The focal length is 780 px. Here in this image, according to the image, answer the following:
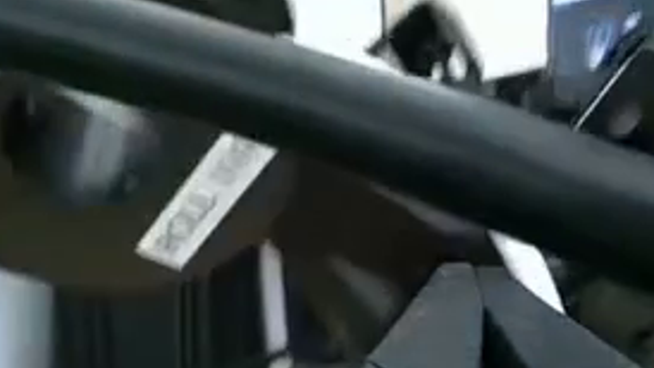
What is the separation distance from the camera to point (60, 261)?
0.144 m

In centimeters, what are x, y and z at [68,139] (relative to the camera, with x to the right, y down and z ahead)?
(-4.1, -0.7, 12.8)

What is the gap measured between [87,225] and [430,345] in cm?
8.1

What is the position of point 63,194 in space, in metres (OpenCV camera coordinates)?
(-0.044, 0.002, 0.134)

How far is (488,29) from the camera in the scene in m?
3.051

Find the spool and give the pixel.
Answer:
(68, 101)

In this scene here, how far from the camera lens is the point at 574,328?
0.265 ft

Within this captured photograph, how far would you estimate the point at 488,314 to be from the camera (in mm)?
88

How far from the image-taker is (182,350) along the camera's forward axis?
2.948 meters

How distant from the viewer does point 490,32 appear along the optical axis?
3.045 meters

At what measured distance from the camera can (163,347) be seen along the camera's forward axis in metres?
2.902

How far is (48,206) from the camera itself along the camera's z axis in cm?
13.5
